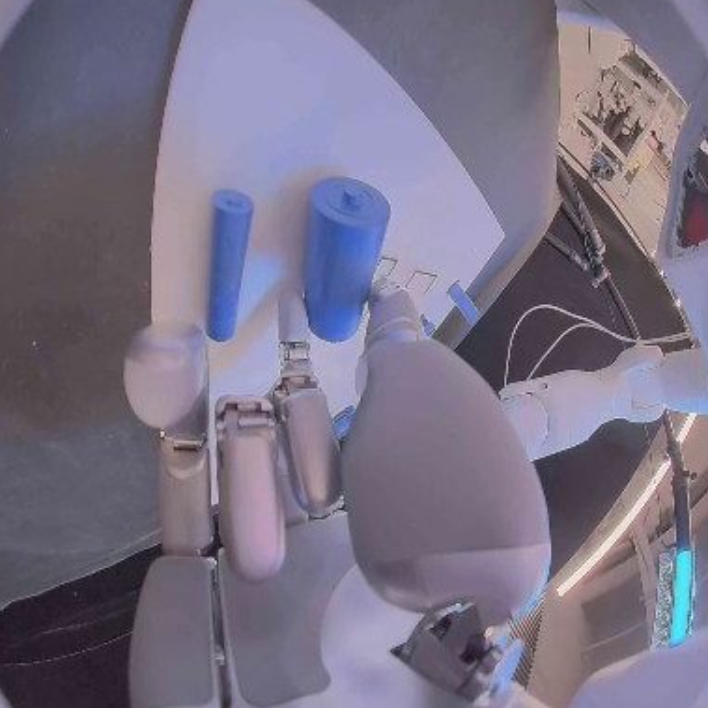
Query: Out of pixel x=518, y=217 and pixel x=258, y=185, which is closer in?
a) pixel x=258, y=185
b) pixel x=518, y=217
Result: a)
Query: What is the distance between the camera and pixel x=559, y=482?
a) 1.30 metres
b) 0.42 metres
c) 0.74 metres
d) 2.29 metres
Result: c)
Query: Pixel x=329, y=144 further away than pixel x=400, y=226?
a) Yes
b) No
Result: b)
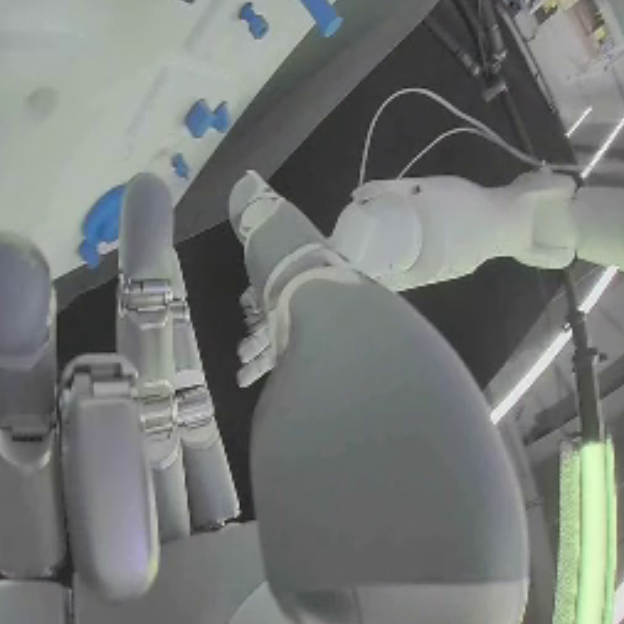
Query: Out of pixel x=524, y=413 and pixel x=80, y=198, which is closer in?
a) pixel x=80, y=198
b) pixel x=524, y=413
Result: a)
Query: What is the distance between the camera and pixel x=482, y=193?
a) 0.43 metres
b) 0.88 metres
c) 0.21 metres
Result: a)
Query: Pixel x=341, y=50 further away than pixel x=331, y=151?
a) Yes
b) No
Result: b)
